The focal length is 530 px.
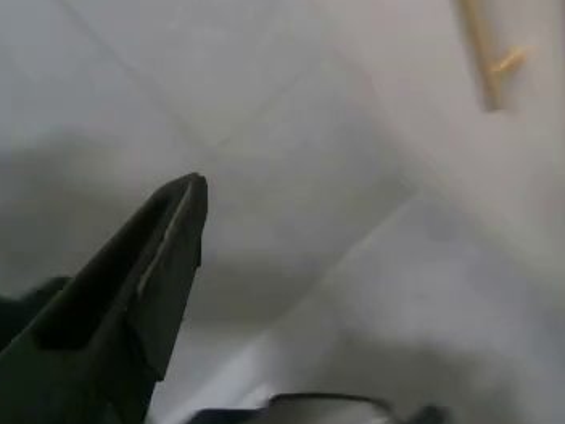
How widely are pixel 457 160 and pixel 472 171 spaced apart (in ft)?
0.069

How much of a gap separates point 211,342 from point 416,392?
380 millimetres

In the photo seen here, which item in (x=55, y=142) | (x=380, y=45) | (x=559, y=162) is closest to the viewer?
(x=559, y=162)

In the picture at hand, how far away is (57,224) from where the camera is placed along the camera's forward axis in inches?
28.33

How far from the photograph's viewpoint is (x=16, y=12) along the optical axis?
550 mm

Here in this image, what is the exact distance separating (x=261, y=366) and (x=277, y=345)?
5.4 cm

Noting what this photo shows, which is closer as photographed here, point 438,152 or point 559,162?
point 559,162

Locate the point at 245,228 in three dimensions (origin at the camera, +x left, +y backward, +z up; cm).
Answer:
(5.4, -83.9, -2.5)

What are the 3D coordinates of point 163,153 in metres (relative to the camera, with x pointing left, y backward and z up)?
(0.147, -0.704, 0.074)

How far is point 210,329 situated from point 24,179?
0.427 metres

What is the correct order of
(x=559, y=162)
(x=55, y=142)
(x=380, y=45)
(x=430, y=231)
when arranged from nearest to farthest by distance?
(x=559, y=162)
(x=380, y=45)
(x=55, y=142)
(x=430, y=231)

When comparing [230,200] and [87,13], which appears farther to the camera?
[230,200]

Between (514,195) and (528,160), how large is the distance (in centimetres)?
7.6

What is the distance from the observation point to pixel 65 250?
0.753 metres

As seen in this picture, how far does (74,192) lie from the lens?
0.700m

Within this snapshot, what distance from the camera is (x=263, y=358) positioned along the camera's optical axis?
3.528 feet

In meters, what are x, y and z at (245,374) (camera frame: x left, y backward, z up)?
(0.069, -1.076, -0.323)

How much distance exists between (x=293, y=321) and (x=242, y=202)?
1.106 feet

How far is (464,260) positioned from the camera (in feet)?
2.968

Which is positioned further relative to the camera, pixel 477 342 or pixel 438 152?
pixel 477 342

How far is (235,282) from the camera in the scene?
91.2cm

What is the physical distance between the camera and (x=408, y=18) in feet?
1.222

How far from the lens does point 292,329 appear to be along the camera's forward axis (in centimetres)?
105.2
